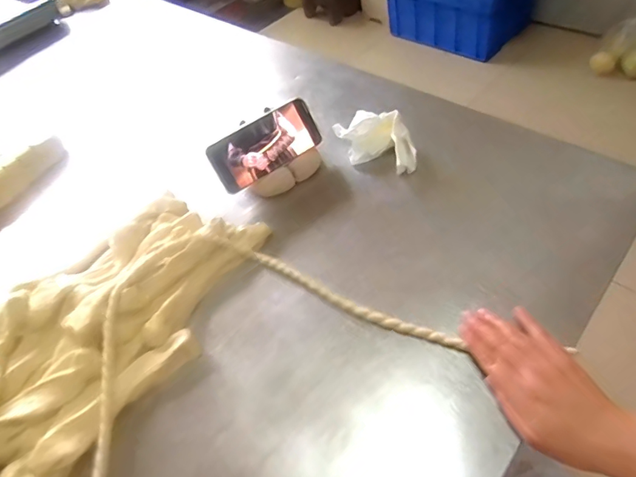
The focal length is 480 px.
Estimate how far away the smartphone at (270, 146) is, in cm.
64.6
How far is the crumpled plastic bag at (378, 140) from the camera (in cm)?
66.8
